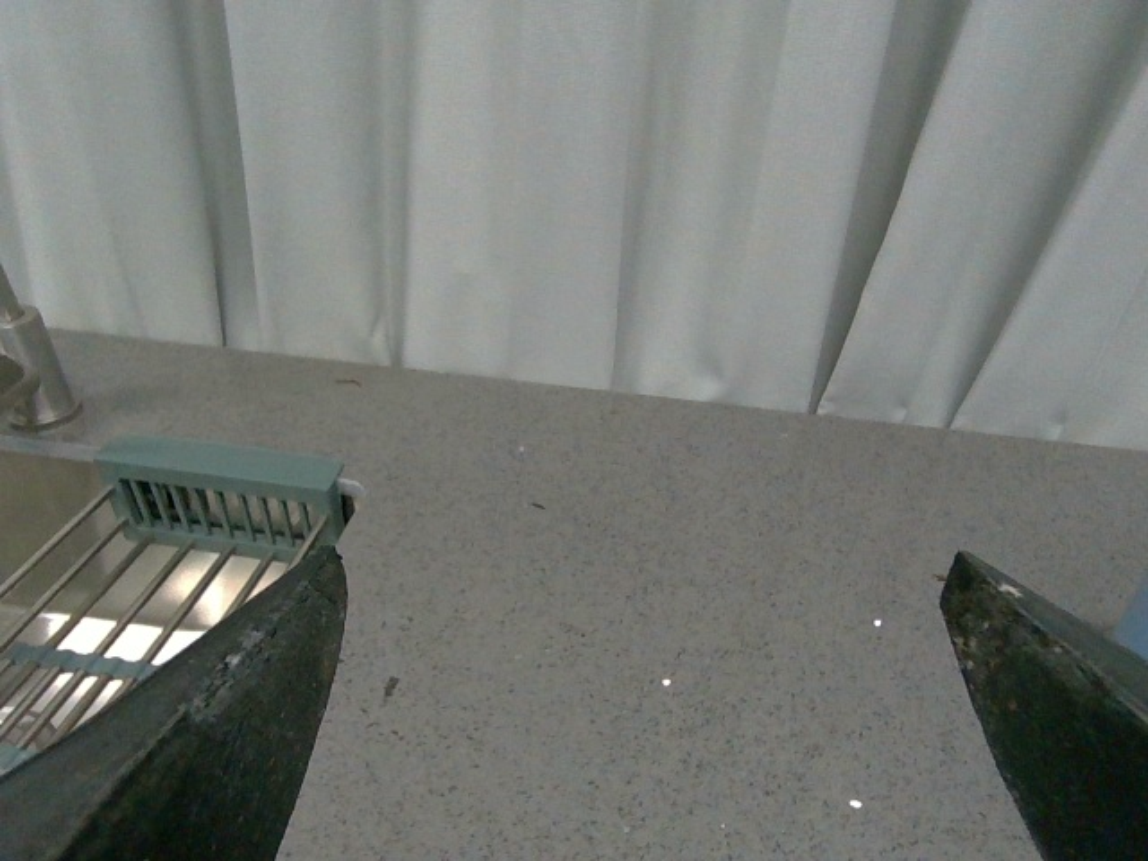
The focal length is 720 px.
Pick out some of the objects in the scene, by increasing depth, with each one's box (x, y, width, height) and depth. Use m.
1. blue object: [1112, 579, 36, 81], 0.393 m
2. metal sink: [0, 438, 289, 335], 0.472 m
3. white curtain: [0, 0, 1148, 448], 0.547 m
4. green dish rack: [0, 436, 361, 337], 0.548 m

